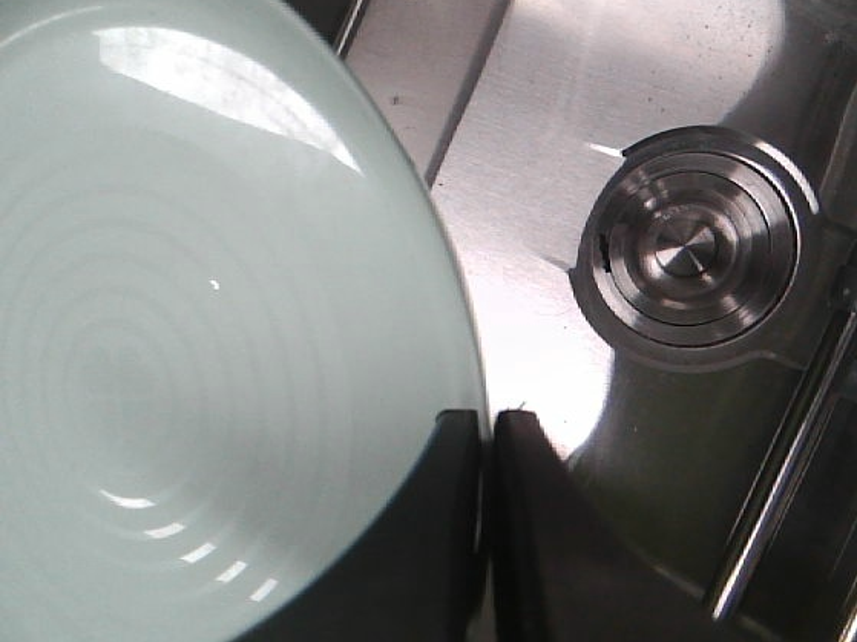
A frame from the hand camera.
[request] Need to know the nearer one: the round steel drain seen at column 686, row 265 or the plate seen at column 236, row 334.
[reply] plate
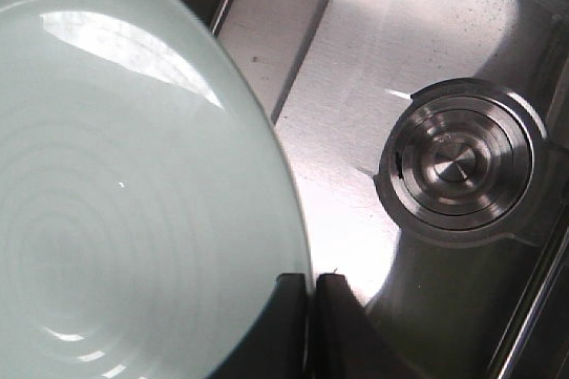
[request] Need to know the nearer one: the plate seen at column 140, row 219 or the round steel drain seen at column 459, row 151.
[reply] plate
